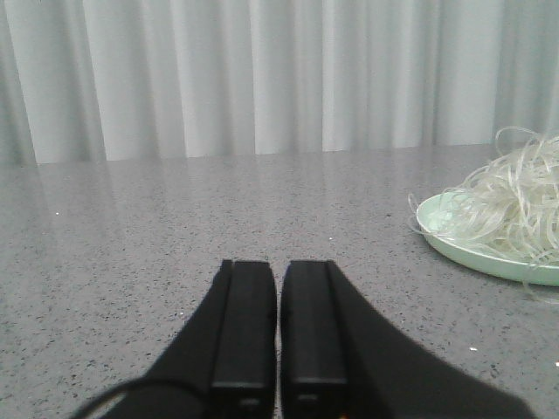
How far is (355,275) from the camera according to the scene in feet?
1.143

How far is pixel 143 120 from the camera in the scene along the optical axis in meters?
0.802

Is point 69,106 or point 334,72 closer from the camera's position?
point 334,72

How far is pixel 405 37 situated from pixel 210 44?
1.100 ft

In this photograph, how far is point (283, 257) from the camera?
387 millimetres

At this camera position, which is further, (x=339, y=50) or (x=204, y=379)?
(x=339, y=50)

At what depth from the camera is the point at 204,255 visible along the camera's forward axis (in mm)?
400

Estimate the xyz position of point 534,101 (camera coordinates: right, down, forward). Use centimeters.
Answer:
(45.3, -15.8, 77.1)

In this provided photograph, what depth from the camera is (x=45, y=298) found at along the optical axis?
34.2 cm

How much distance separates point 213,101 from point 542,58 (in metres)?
0.581

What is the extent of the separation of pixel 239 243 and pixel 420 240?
17.2 cm

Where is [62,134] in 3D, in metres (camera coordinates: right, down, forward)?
(-0.407, -0.104, 0.807)

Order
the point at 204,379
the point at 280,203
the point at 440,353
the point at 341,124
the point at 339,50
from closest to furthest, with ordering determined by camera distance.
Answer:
the point at 204,379 → the point at 440,353 → the point at 280,203 → the point at 339,50 → the point at 341,124

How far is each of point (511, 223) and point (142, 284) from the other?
0.998 ft

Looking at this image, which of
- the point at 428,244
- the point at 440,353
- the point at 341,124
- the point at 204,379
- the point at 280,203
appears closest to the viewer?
the point at 204,379

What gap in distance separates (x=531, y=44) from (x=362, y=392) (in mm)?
843

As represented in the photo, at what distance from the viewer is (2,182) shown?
2.362 ft

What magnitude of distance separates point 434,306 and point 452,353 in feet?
0.160

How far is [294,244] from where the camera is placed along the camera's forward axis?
1.344ft

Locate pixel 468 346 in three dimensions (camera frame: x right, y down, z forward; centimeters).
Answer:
(11.3, 9.4, 26.0)

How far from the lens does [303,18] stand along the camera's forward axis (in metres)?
0.733

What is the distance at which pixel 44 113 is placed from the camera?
784mm

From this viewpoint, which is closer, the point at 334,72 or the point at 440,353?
the point at 440,353
